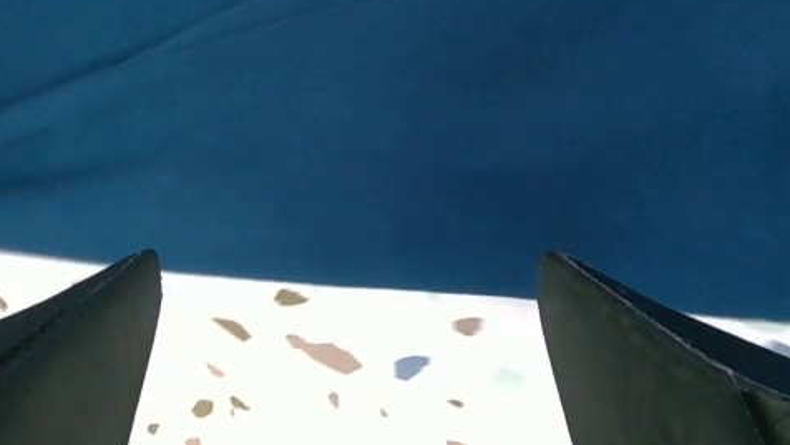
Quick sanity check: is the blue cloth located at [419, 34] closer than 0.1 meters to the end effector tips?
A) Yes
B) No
A
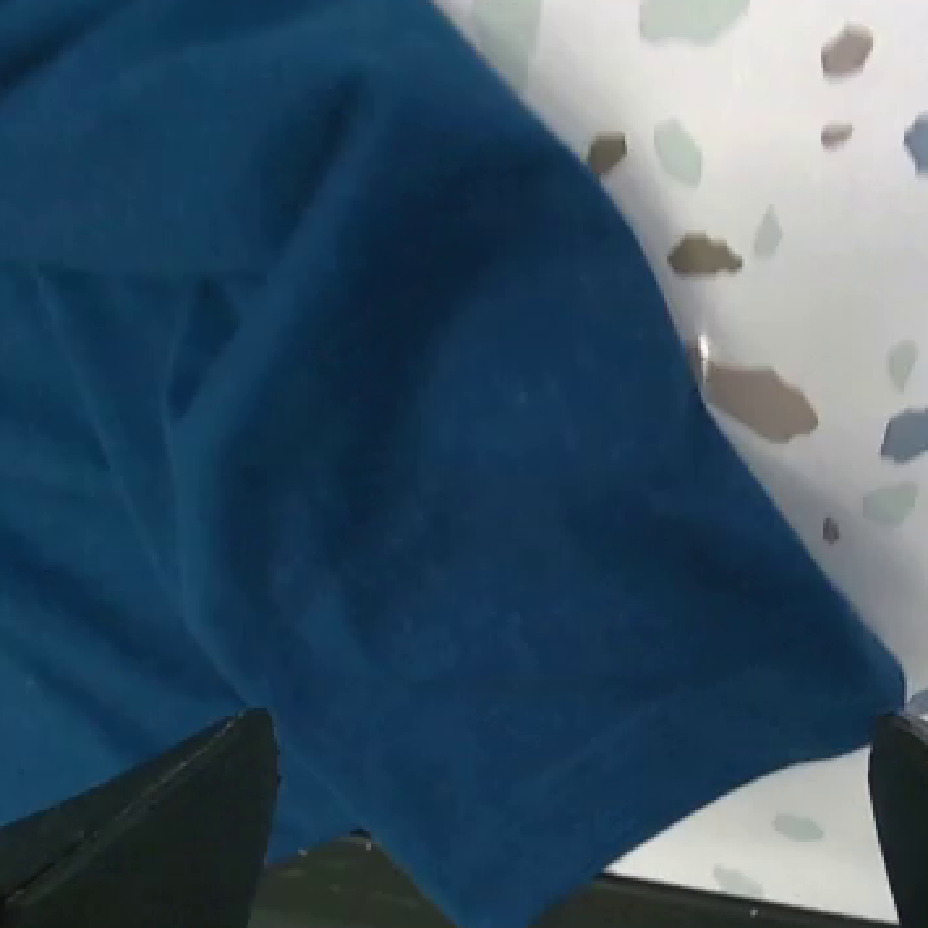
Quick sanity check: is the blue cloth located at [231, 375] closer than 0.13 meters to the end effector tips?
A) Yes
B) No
A
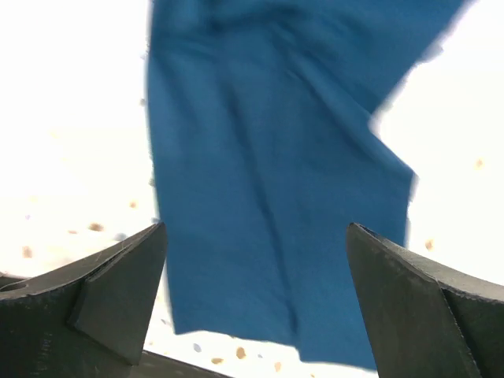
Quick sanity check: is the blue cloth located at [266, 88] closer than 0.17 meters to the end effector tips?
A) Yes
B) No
A
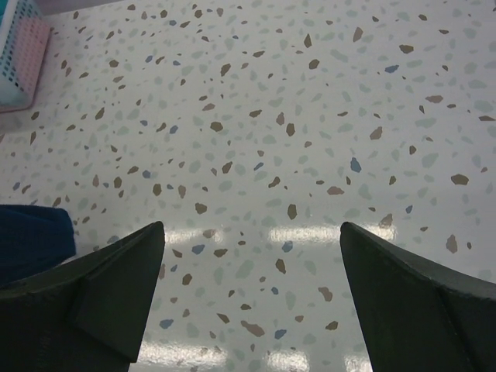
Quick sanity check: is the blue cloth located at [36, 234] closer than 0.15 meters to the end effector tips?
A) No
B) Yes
A
